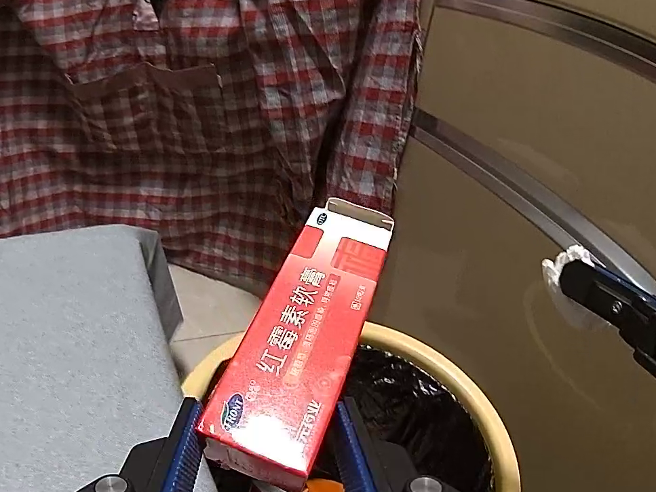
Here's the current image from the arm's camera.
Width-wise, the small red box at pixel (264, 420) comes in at 32mm.
